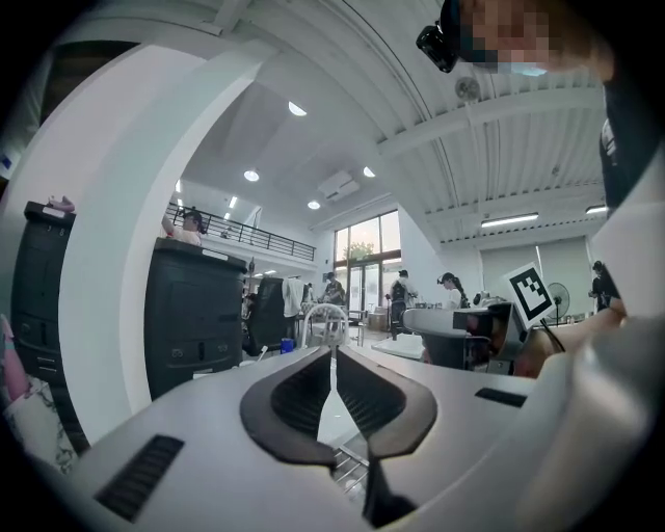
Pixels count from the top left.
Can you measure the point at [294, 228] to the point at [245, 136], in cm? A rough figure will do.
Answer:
410cm
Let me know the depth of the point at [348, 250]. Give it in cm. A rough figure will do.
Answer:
675cm
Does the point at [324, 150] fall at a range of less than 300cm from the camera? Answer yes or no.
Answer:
no
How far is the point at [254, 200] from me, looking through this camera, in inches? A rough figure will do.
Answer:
222in
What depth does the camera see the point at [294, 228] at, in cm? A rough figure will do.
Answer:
692cm
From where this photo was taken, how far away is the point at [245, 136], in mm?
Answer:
3643mm
